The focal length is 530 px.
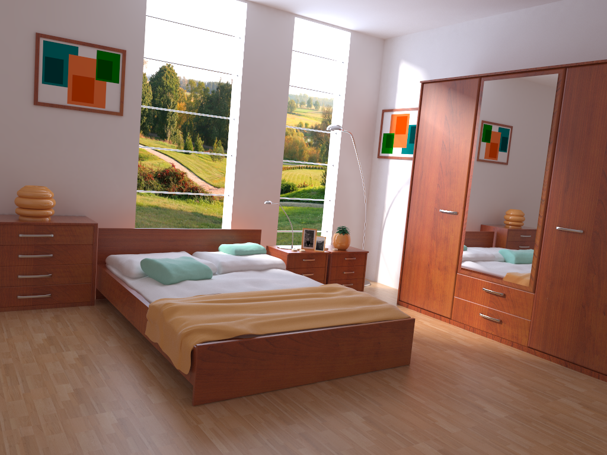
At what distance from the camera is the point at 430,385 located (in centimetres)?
297

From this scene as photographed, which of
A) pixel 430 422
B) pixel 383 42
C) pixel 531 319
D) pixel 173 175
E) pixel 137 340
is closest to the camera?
pixel 430 422

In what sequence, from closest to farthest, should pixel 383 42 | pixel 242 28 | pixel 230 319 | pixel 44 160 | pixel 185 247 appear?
1. pixel 230 319
2. pixel 44 160
3. pixel 185 247
4. pixel 242 28
5. pixel 383 42

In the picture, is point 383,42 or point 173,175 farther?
point 173,175

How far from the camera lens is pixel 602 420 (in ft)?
8.89

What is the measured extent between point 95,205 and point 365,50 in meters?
3.14

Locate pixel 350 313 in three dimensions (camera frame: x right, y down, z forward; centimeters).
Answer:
(27, 51, 310)

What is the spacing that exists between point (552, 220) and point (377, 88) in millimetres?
2701

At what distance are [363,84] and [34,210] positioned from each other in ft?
11.2

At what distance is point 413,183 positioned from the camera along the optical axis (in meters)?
4.63

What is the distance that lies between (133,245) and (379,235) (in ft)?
8.62

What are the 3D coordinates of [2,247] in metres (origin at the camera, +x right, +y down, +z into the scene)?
(-2.03, 0.14, 3.53)

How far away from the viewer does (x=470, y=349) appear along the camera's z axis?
12.1ft

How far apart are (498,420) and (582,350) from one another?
45.6 inches

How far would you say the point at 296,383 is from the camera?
2.79 metres

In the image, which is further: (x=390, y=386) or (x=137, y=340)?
(x=137, y=340)

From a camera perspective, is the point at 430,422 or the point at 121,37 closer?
the point at 430,422

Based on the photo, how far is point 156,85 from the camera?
642cm

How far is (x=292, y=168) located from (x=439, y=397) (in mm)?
4876

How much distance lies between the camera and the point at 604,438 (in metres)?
2.51

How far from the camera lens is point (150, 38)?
6.30m

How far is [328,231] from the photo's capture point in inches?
223

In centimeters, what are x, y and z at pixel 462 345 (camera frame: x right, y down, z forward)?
(113, 84, 374)
